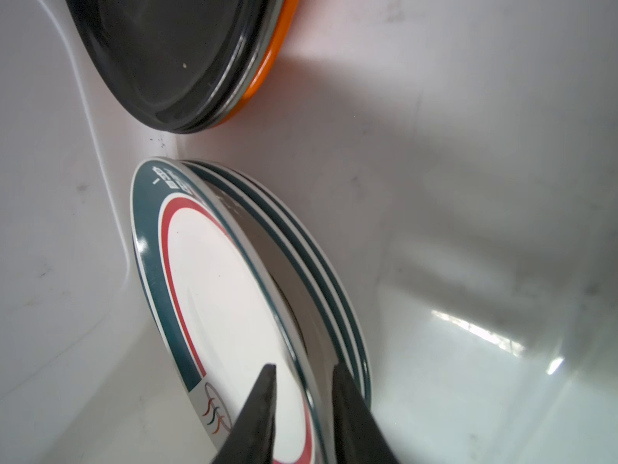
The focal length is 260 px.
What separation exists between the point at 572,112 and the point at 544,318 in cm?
5.4

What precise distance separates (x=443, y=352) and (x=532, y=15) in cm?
10.0

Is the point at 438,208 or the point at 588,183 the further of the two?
the point at 438,208

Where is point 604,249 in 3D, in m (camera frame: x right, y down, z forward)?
(0.074, 0.004, 0.067)

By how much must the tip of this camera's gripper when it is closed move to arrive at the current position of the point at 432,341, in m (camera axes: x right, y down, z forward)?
(0.051, -0.009, 0.010)

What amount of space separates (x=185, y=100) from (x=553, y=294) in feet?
0.452

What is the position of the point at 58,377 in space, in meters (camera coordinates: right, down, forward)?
(-0.182, 0.099, 0.187)

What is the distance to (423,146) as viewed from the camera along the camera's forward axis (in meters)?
0.082

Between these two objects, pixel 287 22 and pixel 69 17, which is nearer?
pixel 287 22

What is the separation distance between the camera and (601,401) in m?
0.077

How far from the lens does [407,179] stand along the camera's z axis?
89 mm

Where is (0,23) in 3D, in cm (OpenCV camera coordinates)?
(-15.3, -9.7, 12.5)

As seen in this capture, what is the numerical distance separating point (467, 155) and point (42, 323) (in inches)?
10.11

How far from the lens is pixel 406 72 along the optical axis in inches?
3.06

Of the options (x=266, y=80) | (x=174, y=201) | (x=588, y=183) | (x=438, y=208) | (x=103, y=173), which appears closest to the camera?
(x=588, y=183)

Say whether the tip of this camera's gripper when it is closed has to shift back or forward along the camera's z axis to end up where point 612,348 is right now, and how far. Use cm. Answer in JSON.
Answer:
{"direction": "back", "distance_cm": 2.3}

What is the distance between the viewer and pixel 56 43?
0.463 feet

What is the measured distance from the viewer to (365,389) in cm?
10.3

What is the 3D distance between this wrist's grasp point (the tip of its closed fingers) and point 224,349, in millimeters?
100

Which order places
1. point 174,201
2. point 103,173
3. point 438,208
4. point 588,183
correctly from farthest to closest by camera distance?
1. point 103,173
2. point 174,201
3. point 438,208
4. point 588,183

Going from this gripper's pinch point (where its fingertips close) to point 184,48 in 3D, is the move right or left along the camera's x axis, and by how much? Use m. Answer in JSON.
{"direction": "left", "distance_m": 0.047}

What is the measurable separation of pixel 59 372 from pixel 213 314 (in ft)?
0.421

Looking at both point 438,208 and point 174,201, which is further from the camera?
point 174,201

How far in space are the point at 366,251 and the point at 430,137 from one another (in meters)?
0.047

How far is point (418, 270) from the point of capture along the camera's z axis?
0.323 feet

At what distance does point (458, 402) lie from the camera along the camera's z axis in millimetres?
106

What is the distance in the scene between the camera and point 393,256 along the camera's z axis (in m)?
0.102
